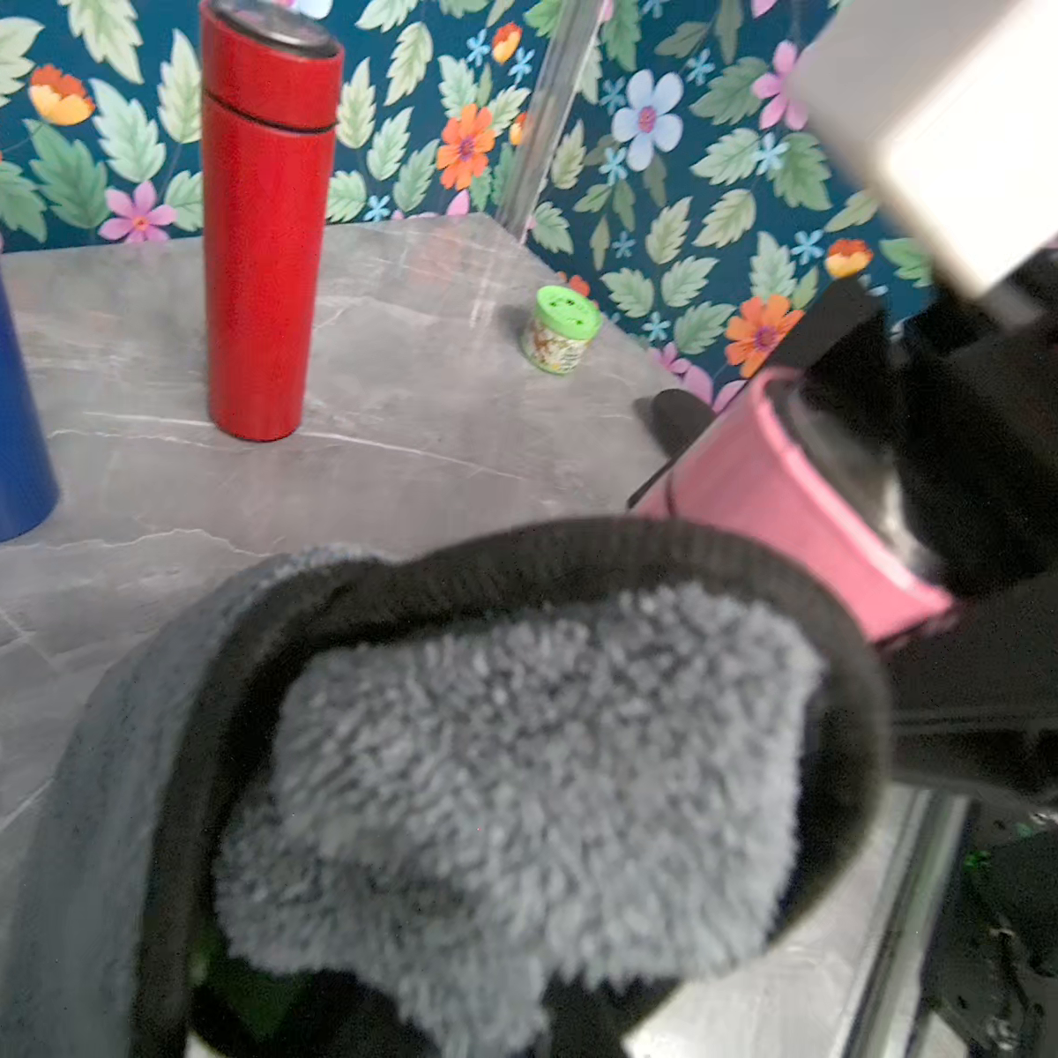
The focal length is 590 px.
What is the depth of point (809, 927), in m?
0.334
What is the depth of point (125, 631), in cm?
30.7
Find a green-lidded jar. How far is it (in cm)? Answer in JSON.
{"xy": [563, 324], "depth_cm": 56.4}
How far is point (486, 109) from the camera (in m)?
0.688
